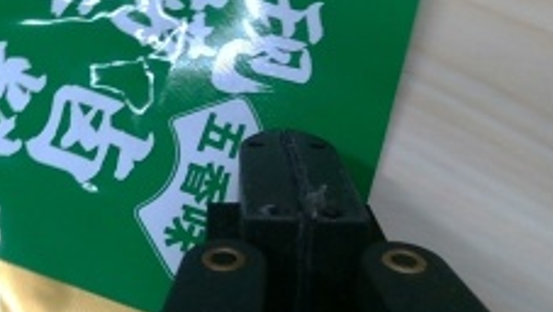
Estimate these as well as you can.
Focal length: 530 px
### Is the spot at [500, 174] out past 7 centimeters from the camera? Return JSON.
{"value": true}

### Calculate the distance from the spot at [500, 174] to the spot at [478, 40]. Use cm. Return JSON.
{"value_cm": 3.5}

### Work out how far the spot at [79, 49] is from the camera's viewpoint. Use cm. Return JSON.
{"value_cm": 13.4}

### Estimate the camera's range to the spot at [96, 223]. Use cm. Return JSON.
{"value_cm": 12.1}

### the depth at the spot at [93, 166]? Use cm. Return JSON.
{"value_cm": 12.5}

